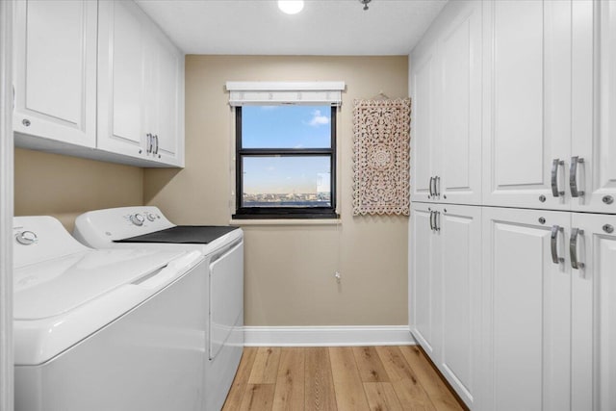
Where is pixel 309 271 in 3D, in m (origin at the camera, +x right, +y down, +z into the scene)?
(0.01, 0.55, 2.53)

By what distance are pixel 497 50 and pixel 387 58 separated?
4.18ft

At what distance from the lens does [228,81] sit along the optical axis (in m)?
2.49

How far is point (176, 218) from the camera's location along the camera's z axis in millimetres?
2514

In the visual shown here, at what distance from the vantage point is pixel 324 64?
250 centimetres

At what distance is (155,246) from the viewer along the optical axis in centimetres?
157

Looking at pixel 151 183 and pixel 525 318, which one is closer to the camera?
pixel 525 318

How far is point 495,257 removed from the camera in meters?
1.38

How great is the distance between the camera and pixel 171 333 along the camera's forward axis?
1.08 m

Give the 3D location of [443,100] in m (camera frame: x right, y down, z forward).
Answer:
(0.84, -0.65, 1.89)

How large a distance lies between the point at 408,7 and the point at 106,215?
7.27 feet

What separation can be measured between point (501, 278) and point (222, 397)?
1.60 meters

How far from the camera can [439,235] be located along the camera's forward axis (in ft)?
6.40

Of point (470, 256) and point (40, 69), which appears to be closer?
point (40, 69)

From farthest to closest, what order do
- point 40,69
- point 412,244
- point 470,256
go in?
point 412,244
point 470,256
point 40,69

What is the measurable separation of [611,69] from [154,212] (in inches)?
101

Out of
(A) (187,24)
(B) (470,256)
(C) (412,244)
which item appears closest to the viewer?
(B) (470,256)

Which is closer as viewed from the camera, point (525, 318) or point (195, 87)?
point (525, 318)

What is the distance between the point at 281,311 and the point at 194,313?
51.0 inches

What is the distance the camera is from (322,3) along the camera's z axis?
1.82 m

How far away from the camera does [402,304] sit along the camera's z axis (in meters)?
2.54

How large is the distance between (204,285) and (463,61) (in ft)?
5.87

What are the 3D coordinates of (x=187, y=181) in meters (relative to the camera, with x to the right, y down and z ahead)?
(-1.00, -0.20, 2.52)
